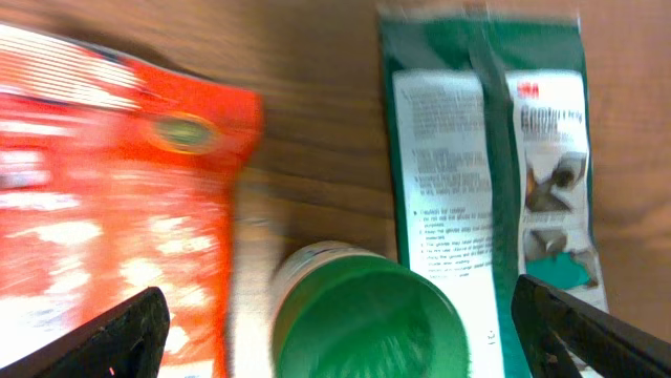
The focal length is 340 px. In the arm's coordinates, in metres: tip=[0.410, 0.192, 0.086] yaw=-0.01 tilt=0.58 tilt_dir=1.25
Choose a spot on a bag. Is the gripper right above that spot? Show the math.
Bag: at (485, 80)
Going straight down, the gripper lands at: (324, 303)
Gap right in the image ≈ 0.108 m
Gap up in the image ≈ 0.112 m
Image right, in the arm's axes = (cos(yaw), sin(yaw)) = (cos(-0.01), sin(-0.01)) = (1.000, -0.010)
Image up, in the arm's axes = (-sin(yaw), cos(yaw)) = (0.010, 1.000)
Move = gap right × image right + gap up × image up = 0.108 × (1.000, -0.010) + 0.112 × (0.010, 1.000) = (0.109, 0.111) m
Goal = tip + move = (0.410, 0.192) + (0.109, 0.111) = (0.519, 0.303) m
Distance to move = √(0.109² + 0.111²) = 0.156 m
Lined up (within 0.02 m)? 0.156 ≥ 0.02, so no
